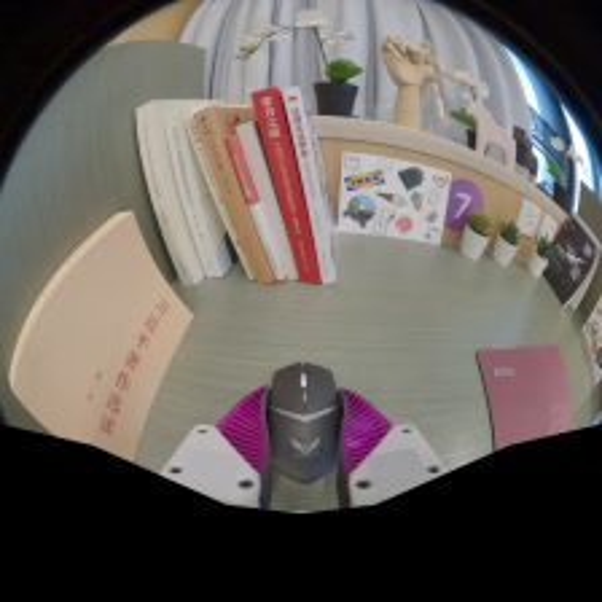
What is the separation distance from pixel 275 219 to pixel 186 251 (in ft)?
0.420

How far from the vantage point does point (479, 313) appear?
270 mm

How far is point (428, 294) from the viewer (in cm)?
29.9

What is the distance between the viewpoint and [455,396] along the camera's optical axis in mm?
188

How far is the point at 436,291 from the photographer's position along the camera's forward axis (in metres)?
0.303

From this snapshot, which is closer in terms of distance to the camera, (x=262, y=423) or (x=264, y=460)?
(x=264, y=460)

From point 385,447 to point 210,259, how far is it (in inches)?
11.69

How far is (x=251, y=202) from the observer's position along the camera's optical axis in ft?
0.780

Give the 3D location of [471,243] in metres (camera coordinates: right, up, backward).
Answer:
(0.329, 0.110, -0.356)

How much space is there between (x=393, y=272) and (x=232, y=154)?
271 millimetres

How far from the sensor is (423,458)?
2.64 inches

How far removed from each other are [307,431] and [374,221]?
382 mm

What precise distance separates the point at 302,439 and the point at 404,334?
18.6 cm

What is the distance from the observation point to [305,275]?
30.4 centimetres

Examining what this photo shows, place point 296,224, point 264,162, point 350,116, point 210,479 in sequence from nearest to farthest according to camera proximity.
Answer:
point 210,479 → point 264,162 → point 296,224 → point 350,116

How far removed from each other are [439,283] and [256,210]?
0.281m

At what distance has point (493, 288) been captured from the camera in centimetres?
31.1

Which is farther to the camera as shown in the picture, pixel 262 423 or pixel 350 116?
pixel 350 116

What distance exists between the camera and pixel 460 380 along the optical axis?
20.1 cm

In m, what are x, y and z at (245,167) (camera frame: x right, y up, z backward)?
(-0.058, 0.137, -0.212)

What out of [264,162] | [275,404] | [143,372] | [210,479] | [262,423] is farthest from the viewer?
[264,162]

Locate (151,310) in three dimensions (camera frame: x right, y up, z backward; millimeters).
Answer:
(-155, -11, -208)

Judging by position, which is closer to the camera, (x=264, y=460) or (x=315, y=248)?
(x=264, y=460)
